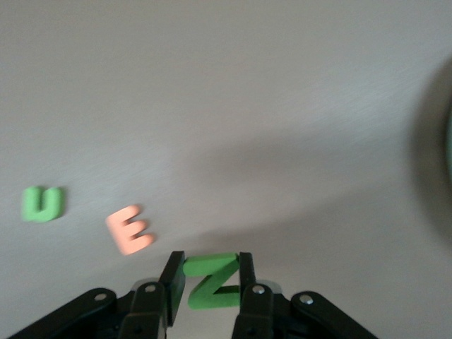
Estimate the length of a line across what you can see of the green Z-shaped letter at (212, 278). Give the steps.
Real span: about 3.1 cm
Edges: (210, 255), (215, 307)
Span in pixels = sqrt((215 - 210)^2 + (307 - 255)^2) = 52 px
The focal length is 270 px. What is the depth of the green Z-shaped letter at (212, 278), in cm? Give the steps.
Depth = focal length * real span / span in pixels = 270 * 3.1 / 52 = 16.1 cm
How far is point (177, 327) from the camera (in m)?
0.201
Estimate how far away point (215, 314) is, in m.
0.202
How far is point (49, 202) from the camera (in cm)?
19.2
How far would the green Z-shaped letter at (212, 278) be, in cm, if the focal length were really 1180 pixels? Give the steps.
Depth = focal length * real span / span in pixels = 1180 * 3.1 / 52 = 70.3 cm
